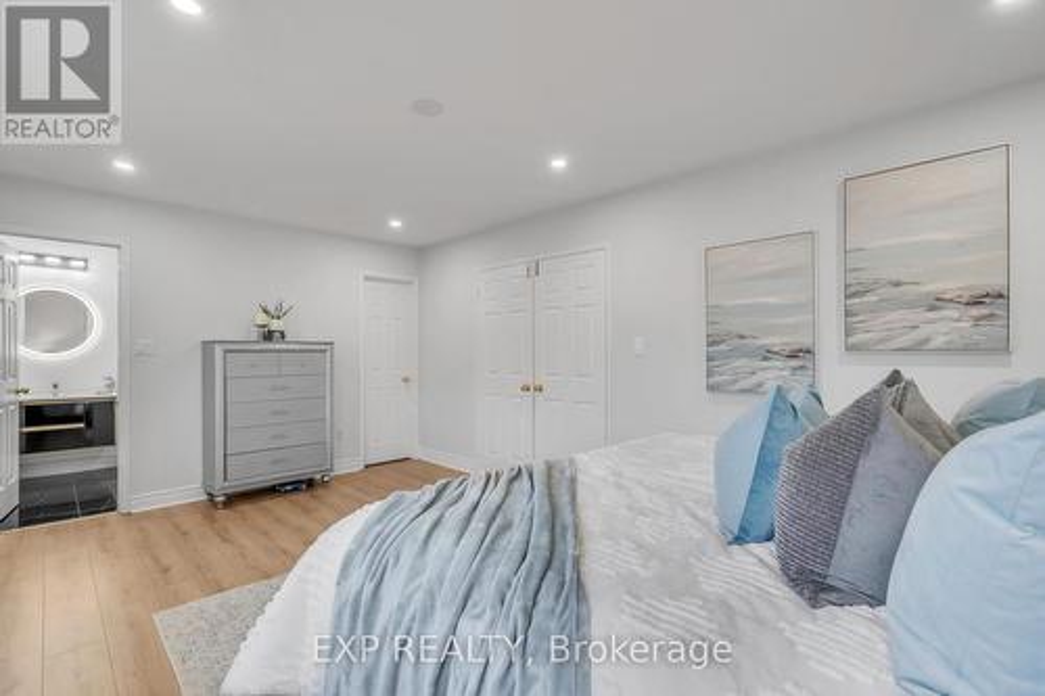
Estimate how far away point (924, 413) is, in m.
1.209
